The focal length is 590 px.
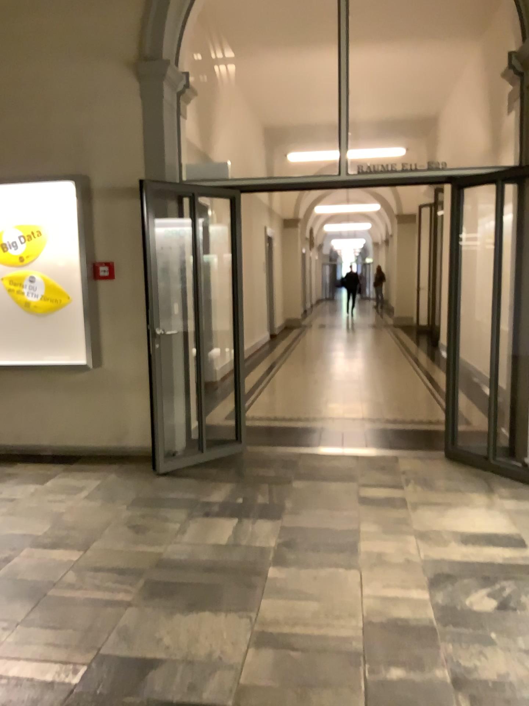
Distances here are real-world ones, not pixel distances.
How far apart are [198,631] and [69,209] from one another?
3.37 meters

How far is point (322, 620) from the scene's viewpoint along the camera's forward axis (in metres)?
2.49

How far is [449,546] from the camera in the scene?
3150mm

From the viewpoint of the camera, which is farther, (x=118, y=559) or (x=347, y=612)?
(x=118, y=559)

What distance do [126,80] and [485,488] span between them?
3919 mm

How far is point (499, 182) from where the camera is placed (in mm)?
4008

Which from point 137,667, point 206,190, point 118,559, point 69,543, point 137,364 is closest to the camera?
point 137,667

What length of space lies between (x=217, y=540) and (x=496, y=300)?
247 centimetres

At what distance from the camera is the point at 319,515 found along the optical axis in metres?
3.56

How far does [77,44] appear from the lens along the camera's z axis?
445cm

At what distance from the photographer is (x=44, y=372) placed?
16.0 feet

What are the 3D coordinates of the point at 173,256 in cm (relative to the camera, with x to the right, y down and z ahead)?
(-66, -67, 421)

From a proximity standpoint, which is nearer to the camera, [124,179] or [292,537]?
[292,537]

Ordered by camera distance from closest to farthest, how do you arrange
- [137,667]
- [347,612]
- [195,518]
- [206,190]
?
[137,667], [347,612], [195,518], [206,190]

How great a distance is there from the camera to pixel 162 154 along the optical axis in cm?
446

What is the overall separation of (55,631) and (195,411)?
2.24 m

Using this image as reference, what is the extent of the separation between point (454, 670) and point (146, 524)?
193 cm

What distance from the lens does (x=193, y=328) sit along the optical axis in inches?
174

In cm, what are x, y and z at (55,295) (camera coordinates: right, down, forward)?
(-168, -45, 472)

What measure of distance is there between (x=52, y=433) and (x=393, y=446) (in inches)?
111

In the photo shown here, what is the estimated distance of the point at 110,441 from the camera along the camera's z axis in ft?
15.9

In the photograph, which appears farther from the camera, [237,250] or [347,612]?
[237,250]

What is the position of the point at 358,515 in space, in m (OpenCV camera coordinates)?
(0.56, 0.99, 3.55)
